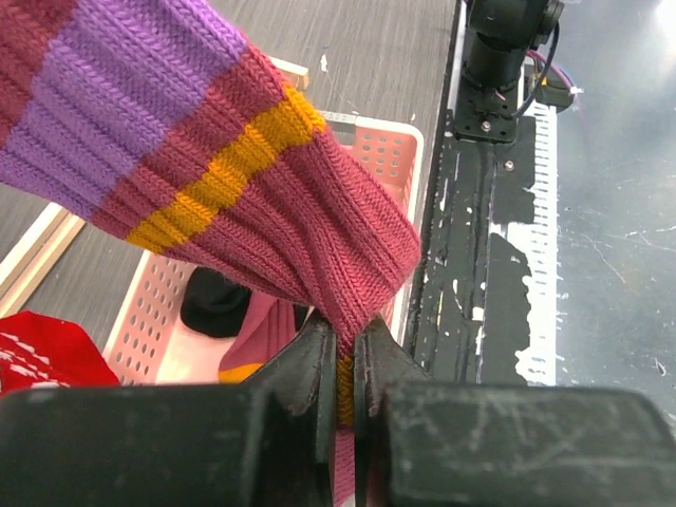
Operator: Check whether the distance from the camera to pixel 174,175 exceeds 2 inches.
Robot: yes
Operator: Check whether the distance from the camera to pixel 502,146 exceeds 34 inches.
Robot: no
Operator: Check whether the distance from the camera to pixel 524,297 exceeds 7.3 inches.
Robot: yes
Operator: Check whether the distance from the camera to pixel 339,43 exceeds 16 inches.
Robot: yes
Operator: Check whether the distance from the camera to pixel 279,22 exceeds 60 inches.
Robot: no
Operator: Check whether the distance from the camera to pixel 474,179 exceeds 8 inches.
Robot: yes
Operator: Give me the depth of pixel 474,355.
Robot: about 16.1 inches
